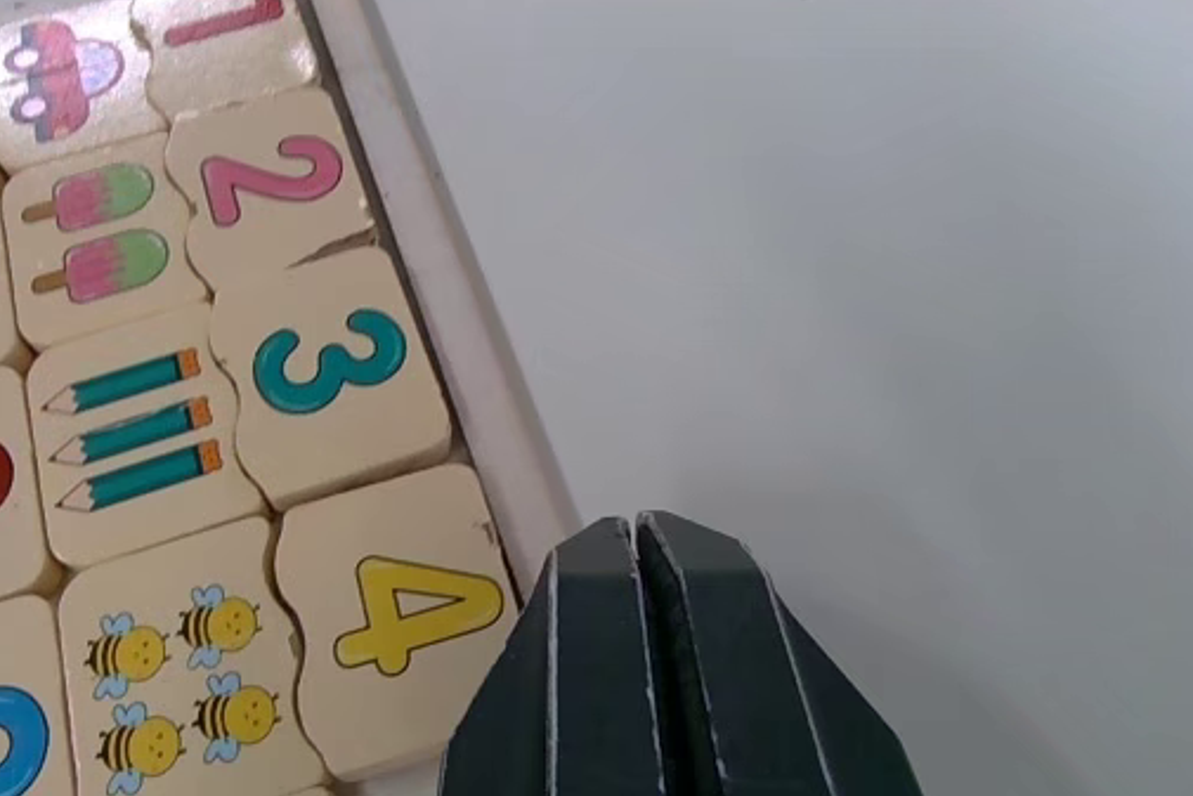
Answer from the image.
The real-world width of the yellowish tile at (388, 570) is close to 2.6 cm.
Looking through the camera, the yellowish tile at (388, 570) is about 11.4 cm away.
